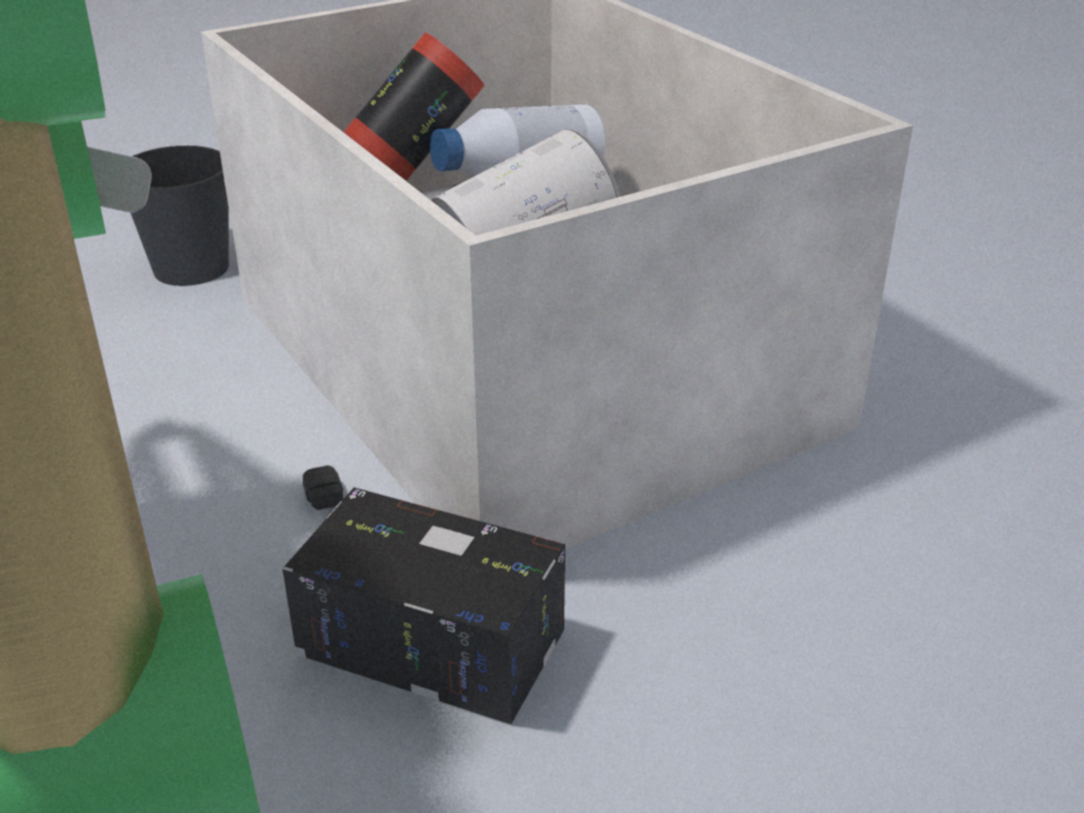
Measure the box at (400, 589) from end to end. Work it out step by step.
Real size ≈ 14.9 cm
Endpoints: (294, 555), (558, 640)
Size in the image = √((558 - 294)² + (640 - 555)²) = 277 px
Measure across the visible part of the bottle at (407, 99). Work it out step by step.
Real size ≈ 5.4 cm
Endpoints: (384, 81), (442, 128)
Size in the image = √((442 - 384)² + (128 - 81)²) = 75 px
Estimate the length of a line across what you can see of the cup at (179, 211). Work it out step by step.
Real size ≈ 12.1 cm
Endpoints: (179, 145), (179, 285)
Size in the image = 285 - 145 = 140 px
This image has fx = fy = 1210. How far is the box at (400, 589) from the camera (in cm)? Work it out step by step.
Distance = focal length · real size / size in the image = 1210 · 14.9 / 277 = 65.1 cm
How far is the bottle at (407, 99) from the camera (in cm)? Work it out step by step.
Distance = focal length · real size / size in the image = 1210 · 5.4 / 75 = 87.1 cm
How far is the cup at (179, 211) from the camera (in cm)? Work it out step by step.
Distance = focal length · real size / size in the image = 1210 · 12.1 / 140 = 104.6 cm
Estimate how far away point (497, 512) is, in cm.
68.8
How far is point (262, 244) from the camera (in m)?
0.90
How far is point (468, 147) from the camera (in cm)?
87.8
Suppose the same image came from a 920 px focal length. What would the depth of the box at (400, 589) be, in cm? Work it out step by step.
Distance = focal length · real size / size in the image = 920 · 14.9 / 277 = 49.5 cm
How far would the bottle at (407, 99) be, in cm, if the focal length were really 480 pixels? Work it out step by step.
Distance = focal length · real size / size in the image = 480 · 5.4 / 75 = 34.6 cm
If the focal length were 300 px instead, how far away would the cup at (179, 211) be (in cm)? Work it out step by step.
Distance = focal length · real size / size in the image = 300 · 12.1 / 140 = 25.9 cm
